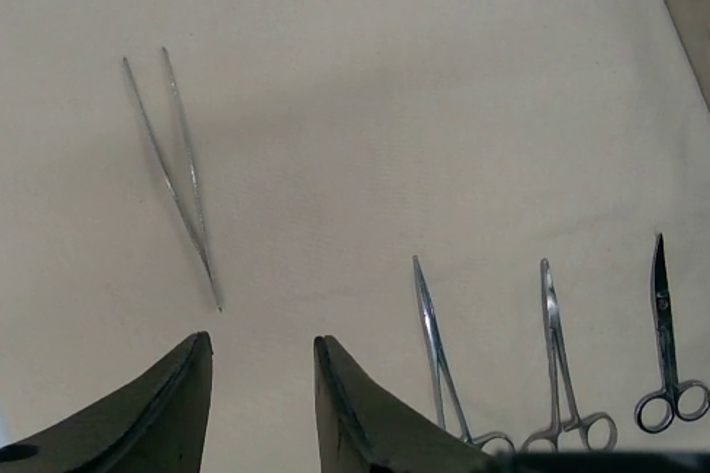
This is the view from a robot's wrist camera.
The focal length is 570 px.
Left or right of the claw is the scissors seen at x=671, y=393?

right

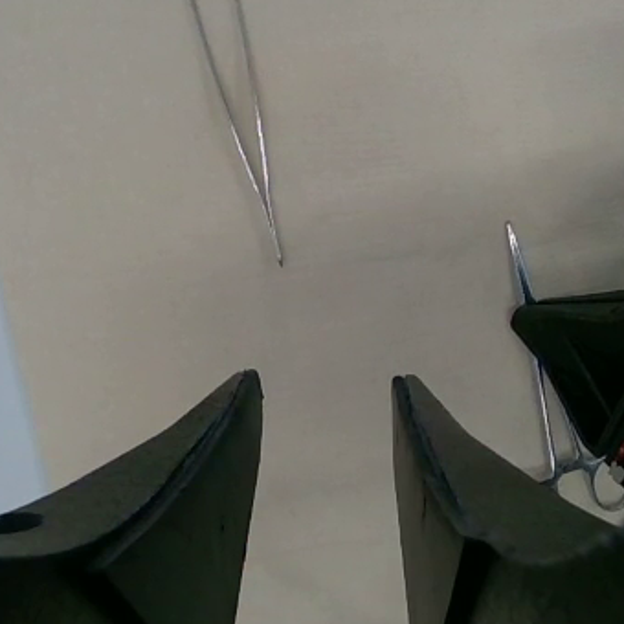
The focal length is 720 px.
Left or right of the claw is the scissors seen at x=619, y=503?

right

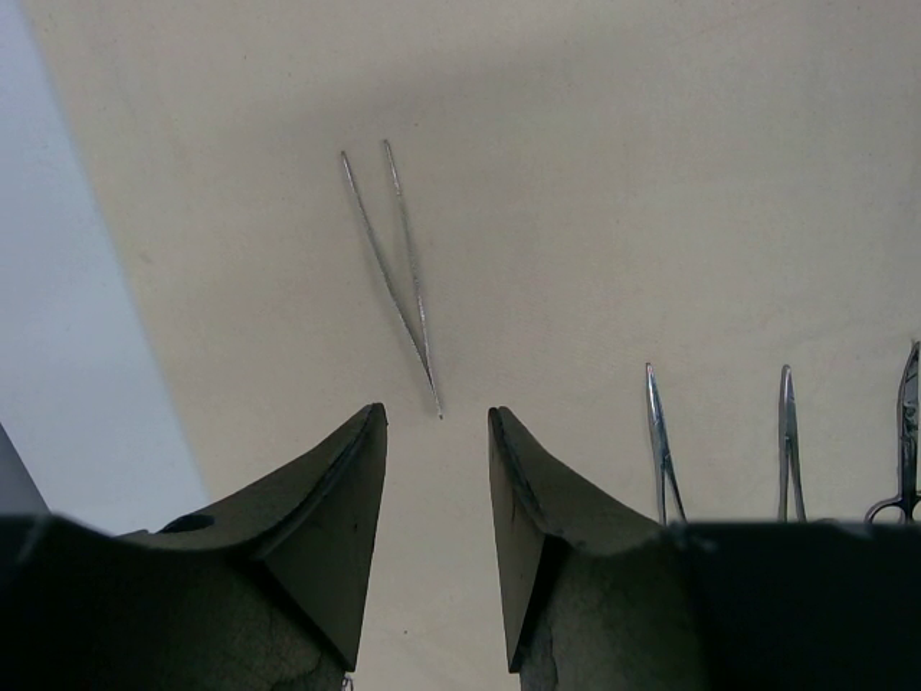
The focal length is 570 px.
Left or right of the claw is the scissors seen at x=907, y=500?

right

